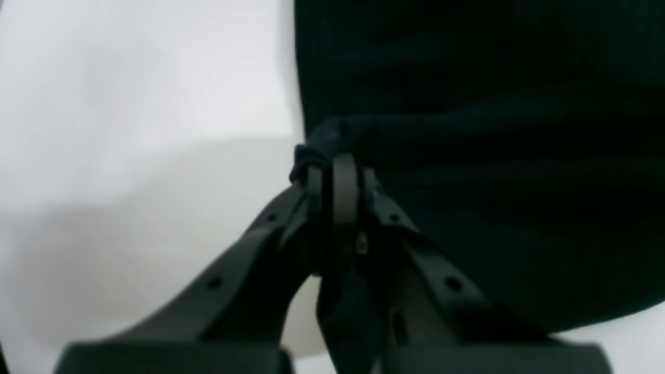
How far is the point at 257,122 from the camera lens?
0.170 m

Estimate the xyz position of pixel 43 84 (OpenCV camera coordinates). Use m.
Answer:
(-0.203, -0.072, 0.190)

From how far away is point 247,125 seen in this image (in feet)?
0.563

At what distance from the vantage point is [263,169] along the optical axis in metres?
0.171

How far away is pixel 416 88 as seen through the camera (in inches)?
6.00

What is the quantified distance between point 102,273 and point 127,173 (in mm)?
73

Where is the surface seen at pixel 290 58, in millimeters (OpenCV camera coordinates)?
(-28, -76, 164)

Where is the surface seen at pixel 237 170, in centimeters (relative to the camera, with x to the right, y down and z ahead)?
(-6.2, -1.2, 17.4)

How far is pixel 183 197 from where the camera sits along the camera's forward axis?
0.591 ft

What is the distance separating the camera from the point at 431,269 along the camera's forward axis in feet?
0.216

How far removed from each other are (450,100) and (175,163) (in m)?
0.170

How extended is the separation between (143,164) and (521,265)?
9.16 inches

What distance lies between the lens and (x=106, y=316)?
0.193 metres

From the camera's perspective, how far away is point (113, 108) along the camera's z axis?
0.184 meters

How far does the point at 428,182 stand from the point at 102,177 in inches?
8.20

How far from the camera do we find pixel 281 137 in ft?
0.553

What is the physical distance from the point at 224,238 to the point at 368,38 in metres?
0.145

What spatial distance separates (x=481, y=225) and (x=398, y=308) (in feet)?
0.313
